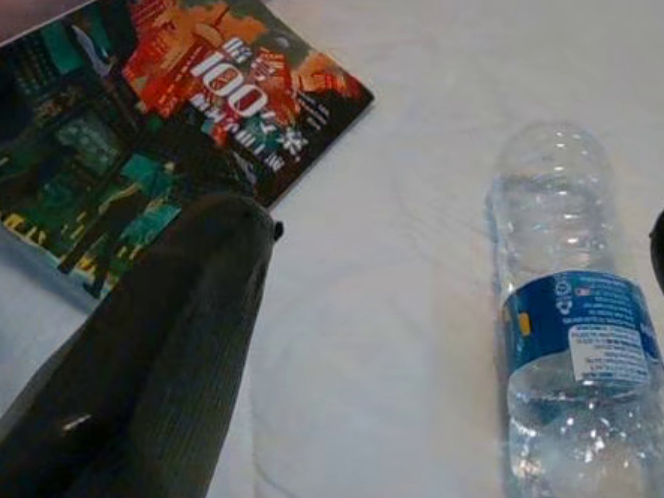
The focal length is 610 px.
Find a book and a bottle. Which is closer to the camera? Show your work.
Book: pixel (170, 90), depth ≈ 34.6 cm
Bottle: pixel (592, 441), depth ≈ 21.4 cm
Depths: 21.4 < 34.6
Closer: bottle
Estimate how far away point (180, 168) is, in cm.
32.5
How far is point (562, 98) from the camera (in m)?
0.415
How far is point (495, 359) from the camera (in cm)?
26.1
